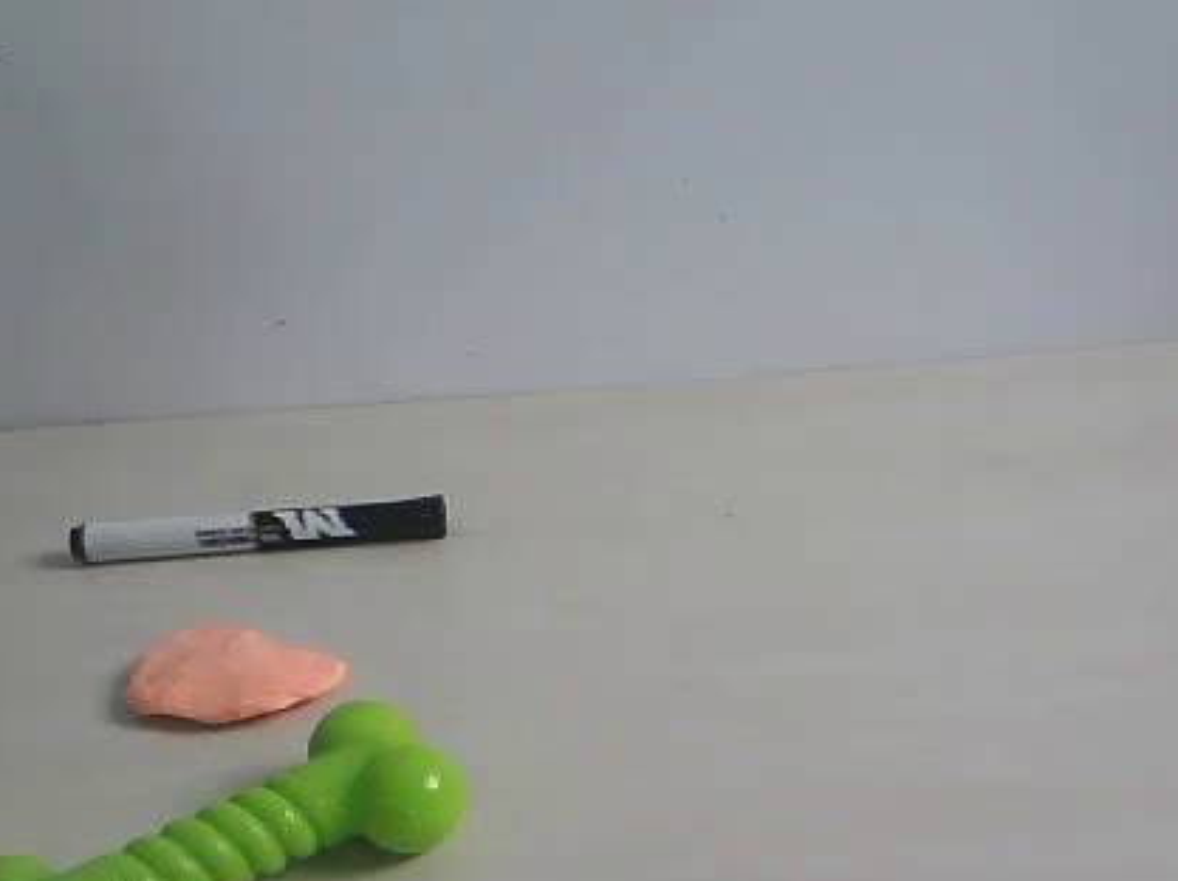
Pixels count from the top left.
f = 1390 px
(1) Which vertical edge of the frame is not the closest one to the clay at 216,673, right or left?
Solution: right
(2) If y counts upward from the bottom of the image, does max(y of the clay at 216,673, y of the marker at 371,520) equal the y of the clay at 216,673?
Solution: no
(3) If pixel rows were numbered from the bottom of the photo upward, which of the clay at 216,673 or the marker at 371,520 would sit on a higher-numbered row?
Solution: the marker
